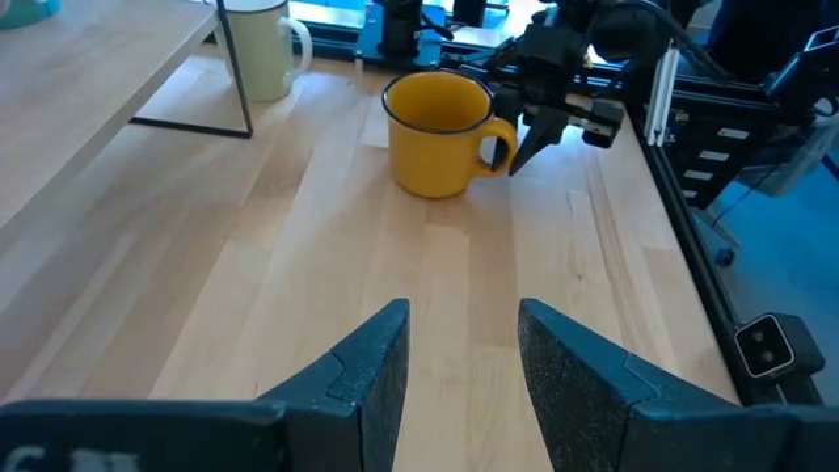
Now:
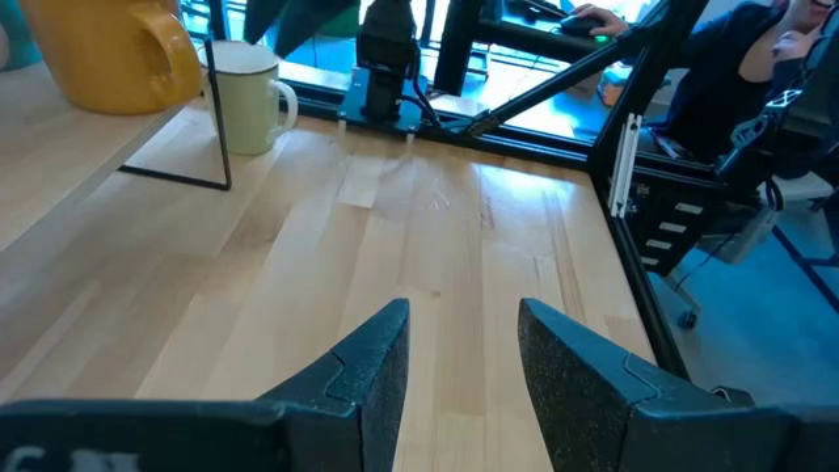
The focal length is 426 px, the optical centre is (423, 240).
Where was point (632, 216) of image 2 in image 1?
[670, 146]
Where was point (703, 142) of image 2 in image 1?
[749, 60]
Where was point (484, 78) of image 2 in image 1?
[505, 12]
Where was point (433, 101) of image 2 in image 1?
[453, 33]
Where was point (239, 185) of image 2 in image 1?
[260, 132]
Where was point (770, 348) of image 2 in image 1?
[813, 283]
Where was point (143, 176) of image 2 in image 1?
[164, 128]
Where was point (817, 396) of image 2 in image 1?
out of view
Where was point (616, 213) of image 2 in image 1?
[654, 141]
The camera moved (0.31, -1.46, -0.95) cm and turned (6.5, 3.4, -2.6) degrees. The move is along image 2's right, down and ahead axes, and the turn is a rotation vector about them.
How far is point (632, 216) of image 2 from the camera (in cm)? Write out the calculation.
In image 1: (670, 146)
Lens distortion: small
Corrected for the turn = (670, 146) rotated by (-6.5, -3.4, 2.6) degrees = (636, 208)
Disparity in y = 208 - 216 = -8 px, too small to triangulate
Depth by eye ≈ 75.1 cm
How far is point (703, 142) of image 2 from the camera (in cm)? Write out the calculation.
In image 1: (749, 60)
Lens distortion: small
Corrected for the turn = (749, 60) rotated by (-6.5, -3.4, 2.6) degrees = (706, 134)
Disparity in y = 134 - 142 = -8 px, too small to triangulate
Depth by eye ≈ 131.5 cm
